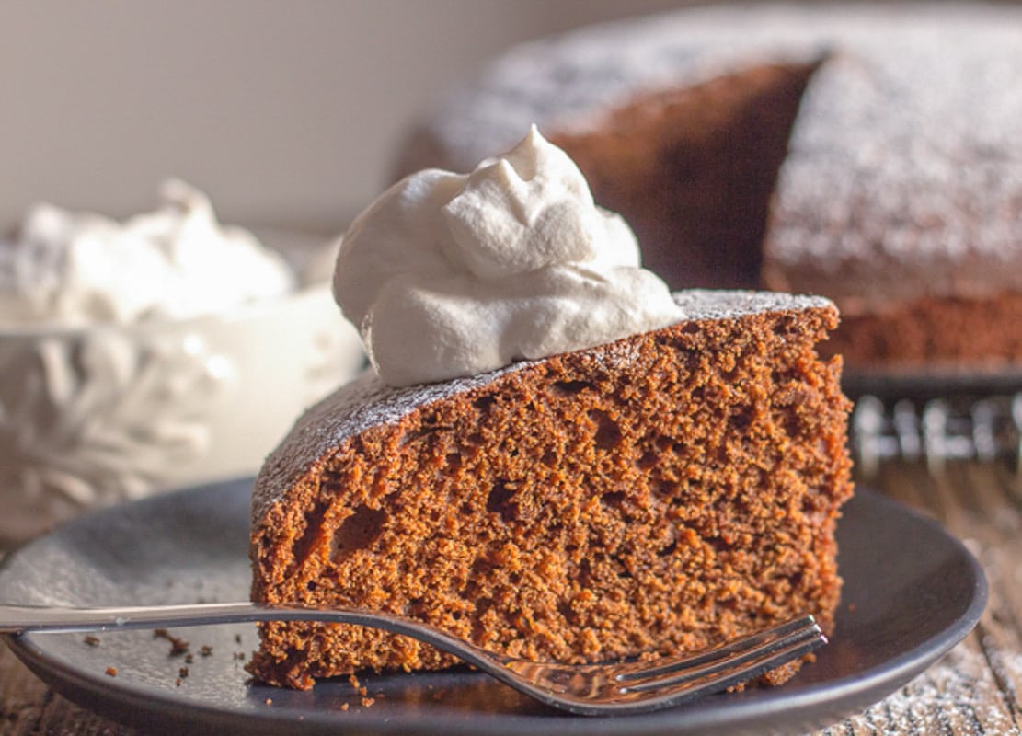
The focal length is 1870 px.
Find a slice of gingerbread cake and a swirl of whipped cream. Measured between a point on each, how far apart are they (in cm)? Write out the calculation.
Slice of gingerbread cake: at (552, 445), depth ≈ 32.2 cm
Swirl of whipped cream: at (493, 270), depth ≈ 32.2 cm
Gap in the image plane ≈ 3.2 cm
Depth gap = 32.2 - 32.2 = 0.0 cm
Total distance = sqrt(gap in the image plane^2 + depth gap^2) = sqrt(3.2^2 + 0.0^2) = 3.2 cm
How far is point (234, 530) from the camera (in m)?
0.377
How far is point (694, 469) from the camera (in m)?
0.331
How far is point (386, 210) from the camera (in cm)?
33.2
